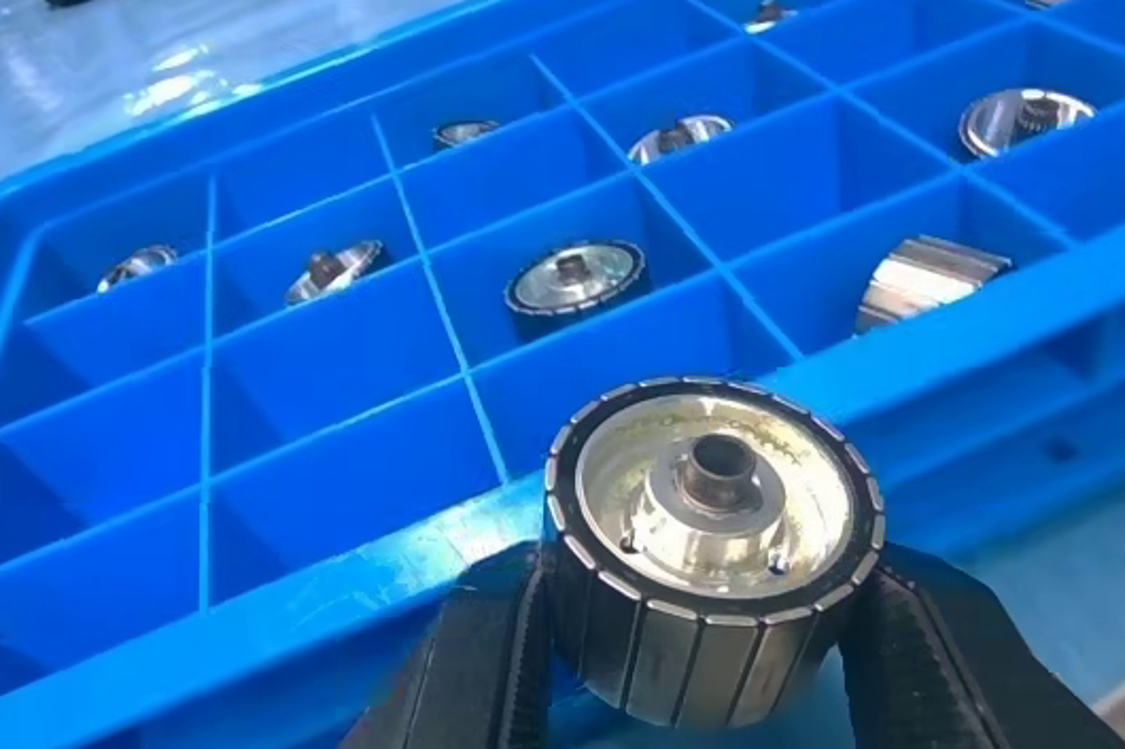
**Question:** How wide is the round ridged roller at pixel [718, 520] from the gripper's point of view?
**Answer:** 1.3 inches.

